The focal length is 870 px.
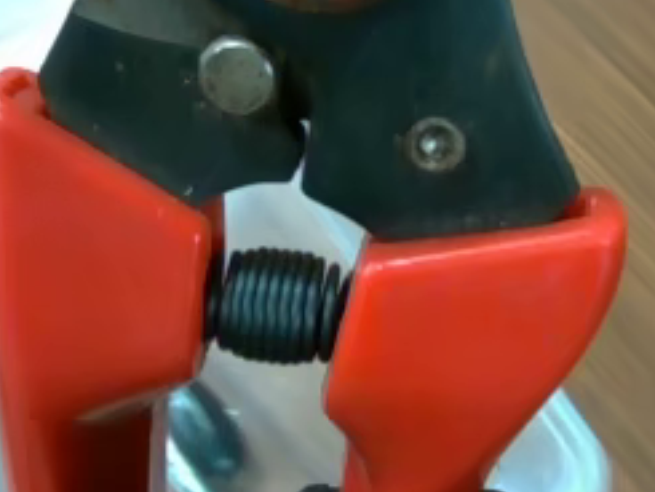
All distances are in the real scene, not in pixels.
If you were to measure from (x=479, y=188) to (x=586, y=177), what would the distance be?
34.4 centimetres

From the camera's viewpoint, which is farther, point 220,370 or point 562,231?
point 220,370

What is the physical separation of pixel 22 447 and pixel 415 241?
0.138 feet

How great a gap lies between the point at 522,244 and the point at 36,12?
15.46 inches

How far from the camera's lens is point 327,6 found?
0.065 metres

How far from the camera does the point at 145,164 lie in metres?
0.075

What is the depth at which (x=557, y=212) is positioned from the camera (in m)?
0.070

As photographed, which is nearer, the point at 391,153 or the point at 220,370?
the point at 391,153

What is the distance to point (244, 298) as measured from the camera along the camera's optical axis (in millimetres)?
78

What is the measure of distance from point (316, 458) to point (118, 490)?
27.9cm

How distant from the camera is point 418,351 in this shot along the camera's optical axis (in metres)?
0.075

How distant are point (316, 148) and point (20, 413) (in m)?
0.038

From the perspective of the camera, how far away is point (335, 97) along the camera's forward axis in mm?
69

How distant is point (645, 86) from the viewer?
16.07 inches

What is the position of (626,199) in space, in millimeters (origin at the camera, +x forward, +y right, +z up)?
(392, 140, 22)

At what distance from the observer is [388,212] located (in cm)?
7.2

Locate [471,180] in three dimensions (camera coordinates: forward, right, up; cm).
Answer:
(7.0, 1.2, 0.5)

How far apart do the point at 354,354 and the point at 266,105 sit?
0.023 metres

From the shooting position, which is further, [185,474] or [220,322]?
[185,474]

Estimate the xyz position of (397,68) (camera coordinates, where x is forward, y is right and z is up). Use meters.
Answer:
(0.067, 0.006, 0.014)

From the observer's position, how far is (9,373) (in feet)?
0.266
